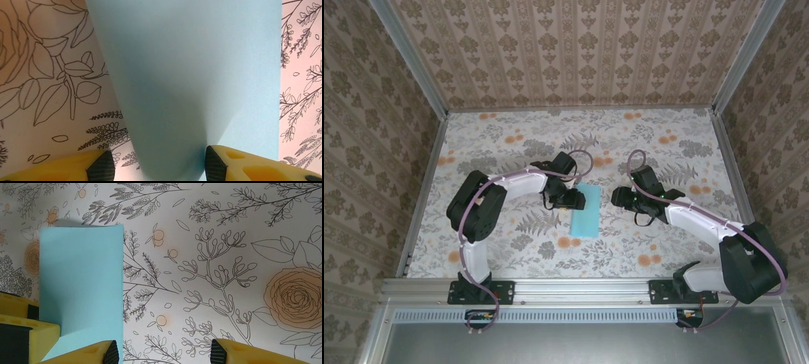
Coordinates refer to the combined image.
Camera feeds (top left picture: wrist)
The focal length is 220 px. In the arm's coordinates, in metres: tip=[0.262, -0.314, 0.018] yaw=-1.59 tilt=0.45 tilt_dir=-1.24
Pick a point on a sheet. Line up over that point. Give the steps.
Sheet: at (195, 43)
Going straight down, the gripper lands at: (152, 148)
Gap right in the image ≈ 0.020 m
Gap up in the image ≈ 0.046 m
Image right, in the arm's axes = (cos(yaw), sin(yaw)) = (cos(-1.59), sin(-1.59)) = (-0.019, -1.000)
Image up, in the arm's axes = (-sin(yaw), cos(yaw)) = (1.000, -0.019)
Move = gap right × image right + gap up × image up = 0.020 × (-0.019, -1.000) + 0.046 × (1.000, -0.019) = (0.046, -0.021) m
Goal = tip + move = (0.262, -0.314) + (0.046, -0.021) = (0.308, -0.335) m
Length of the move = √(0.046² + (-0.021)²) = 0.051 m
Lined up before the move (within 0.02 m)? 0.051 ≥ 0.02, so no
